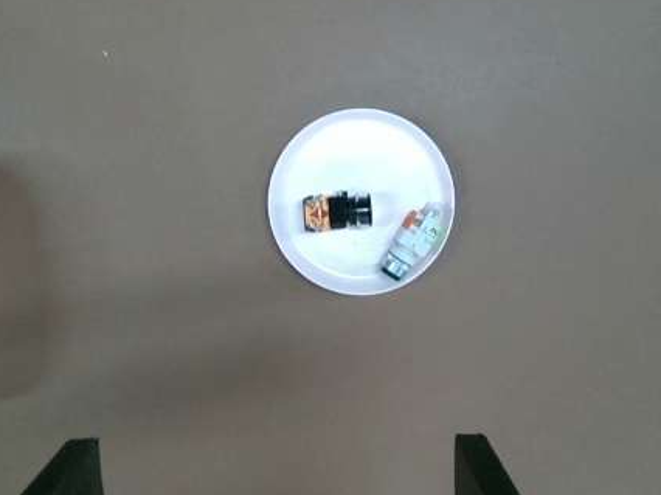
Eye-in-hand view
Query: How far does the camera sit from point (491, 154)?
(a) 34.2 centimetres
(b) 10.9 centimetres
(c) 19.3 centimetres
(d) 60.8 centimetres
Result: (d) 60.8 centimetres
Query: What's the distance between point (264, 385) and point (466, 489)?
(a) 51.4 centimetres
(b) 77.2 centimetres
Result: (a) 51.4 centimetres
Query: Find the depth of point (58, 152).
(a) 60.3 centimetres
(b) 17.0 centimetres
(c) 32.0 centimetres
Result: (a) 60.3 centimetres
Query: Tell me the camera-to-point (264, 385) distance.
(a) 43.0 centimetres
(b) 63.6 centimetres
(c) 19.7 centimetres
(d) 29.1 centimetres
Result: (b) 63.6 centimetres
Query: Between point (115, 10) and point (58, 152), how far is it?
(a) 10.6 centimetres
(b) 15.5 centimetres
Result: (b) 15.5 centimetres
